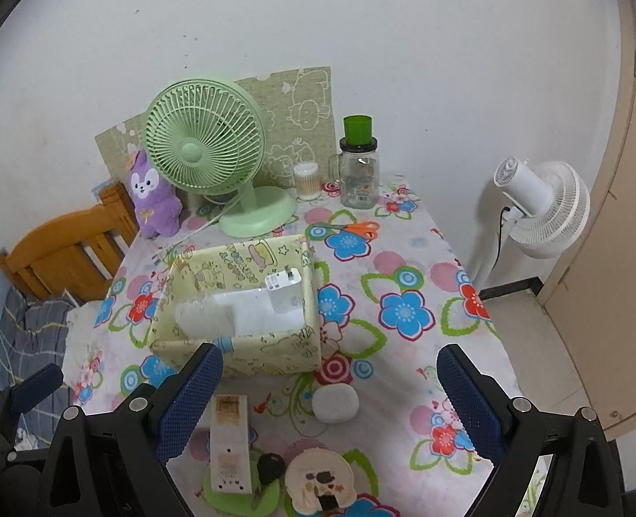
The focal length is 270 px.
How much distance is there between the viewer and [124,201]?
22.83 inches

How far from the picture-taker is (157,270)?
50.1cm

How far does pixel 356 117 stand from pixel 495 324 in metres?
1.145

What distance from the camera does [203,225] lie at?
1.927 feet

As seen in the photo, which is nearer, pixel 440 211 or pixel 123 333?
pixel 123 333

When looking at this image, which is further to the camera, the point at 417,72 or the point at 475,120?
the point at 475,120

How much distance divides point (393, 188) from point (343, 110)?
0.215 meters

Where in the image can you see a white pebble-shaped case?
(334,401)

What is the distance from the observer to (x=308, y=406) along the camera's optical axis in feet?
0.956

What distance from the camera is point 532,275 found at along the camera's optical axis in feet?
3.598

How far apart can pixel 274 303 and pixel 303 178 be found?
0.309m

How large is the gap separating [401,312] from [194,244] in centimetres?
43.7

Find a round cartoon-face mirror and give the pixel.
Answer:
(319, 480)

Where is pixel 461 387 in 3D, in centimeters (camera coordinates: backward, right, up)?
(-8.3, 5.3, -4.7)

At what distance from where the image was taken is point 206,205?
0.657 meters

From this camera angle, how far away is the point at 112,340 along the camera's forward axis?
382 millimetres

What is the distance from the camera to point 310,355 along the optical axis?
28.6 cm

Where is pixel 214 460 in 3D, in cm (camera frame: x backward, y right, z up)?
(-21.7, -11.4, -21.4)

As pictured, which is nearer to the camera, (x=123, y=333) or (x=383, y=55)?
(x=123, y=333)
